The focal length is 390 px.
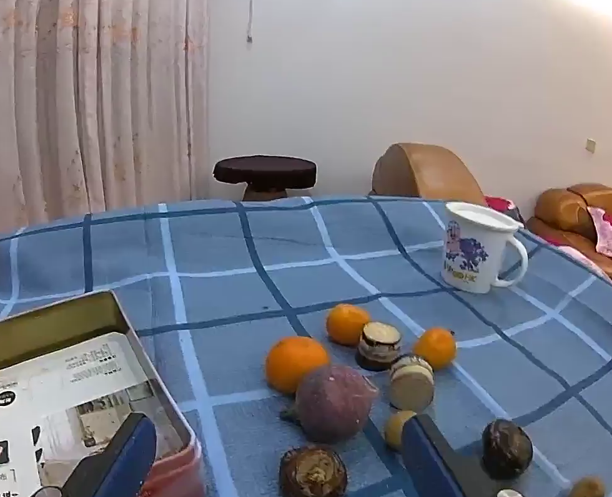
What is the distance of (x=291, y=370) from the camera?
0.258m

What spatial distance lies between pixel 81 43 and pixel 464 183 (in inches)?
64.68

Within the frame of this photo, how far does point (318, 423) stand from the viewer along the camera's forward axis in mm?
210

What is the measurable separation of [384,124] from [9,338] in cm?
262.7

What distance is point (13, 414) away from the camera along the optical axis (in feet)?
0.668

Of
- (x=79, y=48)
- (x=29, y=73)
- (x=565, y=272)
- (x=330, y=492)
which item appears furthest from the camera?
(x=79, y=48)

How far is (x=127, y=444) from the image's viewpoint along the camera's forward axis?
0.084 metres

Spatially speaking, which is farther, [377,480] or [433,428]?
[377,480]

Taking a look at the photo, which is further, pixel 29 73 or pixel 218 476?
pixel 29 73

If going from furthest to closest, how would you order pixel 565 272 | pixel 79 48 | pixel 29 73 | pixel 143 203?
1. pixel 143 203
2. pixel 79 48
3. pixel 29 73
4. pixel 565 272

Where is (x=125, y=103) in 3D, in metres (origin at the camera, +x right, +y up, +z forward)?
(-0.844, 0.742, 1.626)

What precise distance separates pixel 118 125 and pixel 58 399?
67.32 inches

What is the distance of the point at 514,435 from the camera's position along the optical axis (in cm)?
20.2

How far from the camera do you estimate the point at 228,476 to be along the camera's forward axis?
0.193m

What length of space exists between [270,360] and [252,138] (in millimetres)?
2577

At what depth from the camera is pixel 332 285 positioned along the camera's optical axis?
43.7 cm

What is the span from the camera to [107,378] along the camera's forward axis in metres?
0.259

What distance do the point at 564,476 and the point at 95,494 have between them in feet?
0.943

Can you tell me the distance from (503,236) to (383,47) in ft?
7.896

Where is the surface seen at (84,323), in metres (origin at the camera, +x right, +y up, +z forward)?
(-0.197, -0.061, 0.297)

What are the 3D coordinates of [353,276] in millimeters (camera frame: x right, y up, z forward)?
(57, -33, 463)

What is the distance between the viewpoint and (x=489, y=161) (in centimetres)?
252.4

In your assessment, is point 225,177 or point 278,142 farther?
point 278,142
